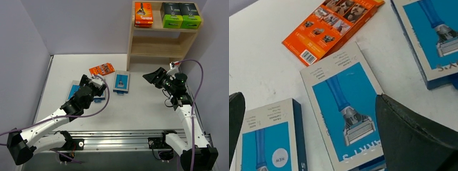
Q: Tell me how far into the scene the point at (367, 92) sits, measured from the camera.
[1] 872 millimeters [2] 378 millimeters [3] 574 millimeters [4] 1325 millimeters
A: 2
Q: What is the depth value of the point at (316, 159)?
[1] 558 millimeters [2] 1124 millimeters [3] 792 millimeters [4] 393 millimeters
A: 4
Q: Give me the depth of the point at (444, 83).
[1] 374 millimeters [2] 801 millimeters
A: 1
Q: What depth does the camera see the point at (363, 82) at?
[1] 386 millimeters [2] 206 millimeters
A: 1
